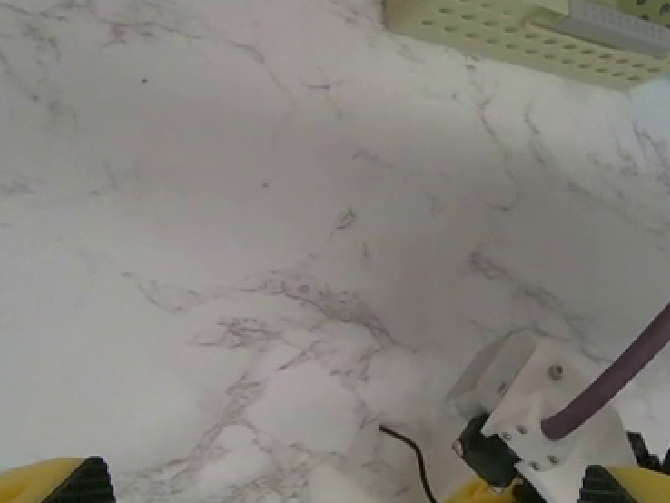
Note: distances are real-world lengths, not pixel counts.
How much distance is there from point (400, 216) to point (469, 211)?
0.048 m

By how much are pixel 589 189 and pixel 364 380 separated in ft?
0.686

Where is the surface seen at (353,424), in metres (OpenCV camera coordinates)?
(0.009, 0.086, 0.349)

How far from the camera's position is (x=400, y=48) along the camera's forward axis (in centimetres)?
40.3

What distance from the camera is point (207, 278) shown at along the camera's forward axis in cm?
32.6

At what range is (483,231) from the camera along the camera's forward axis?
0.409 m

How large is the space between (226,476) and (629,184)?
330 millimetres

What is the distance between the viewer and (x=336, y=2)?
1.271 feet

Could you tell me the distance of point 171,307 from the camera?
1.037 ft

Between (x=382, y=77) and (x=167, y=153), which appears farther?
(x=382, y=77)

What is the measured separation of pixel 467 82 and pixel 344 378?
0.193m

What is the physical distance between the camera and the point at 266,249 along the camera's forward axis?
1.125 ft

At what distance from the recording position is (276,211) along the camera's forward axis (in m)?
0.349

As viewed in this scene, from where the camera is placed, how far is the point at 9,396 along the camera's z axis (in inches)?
10.99

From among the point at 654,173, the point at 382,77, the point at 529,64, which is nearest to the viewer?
the point at 382,77

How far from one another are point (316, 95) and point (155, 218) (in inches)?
4.35

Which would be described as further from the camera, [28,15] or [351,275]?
[351,275]

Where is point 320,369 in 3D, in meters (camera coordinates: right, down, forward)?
(-0.007, 0.058, 0.345)

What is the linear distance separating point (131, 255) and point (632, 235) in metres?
0.328

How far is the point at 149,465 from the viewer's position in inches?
11.79

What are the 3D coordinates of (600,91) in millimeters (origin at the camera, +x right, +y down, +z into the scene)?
(178, -107, 478)

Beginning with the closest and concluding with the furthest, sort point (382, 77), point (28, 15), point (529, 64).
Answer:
point (28, 15) → point (382, 77) → point (529, 64)

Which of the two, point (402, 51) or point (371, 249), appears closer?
point (371, 249)
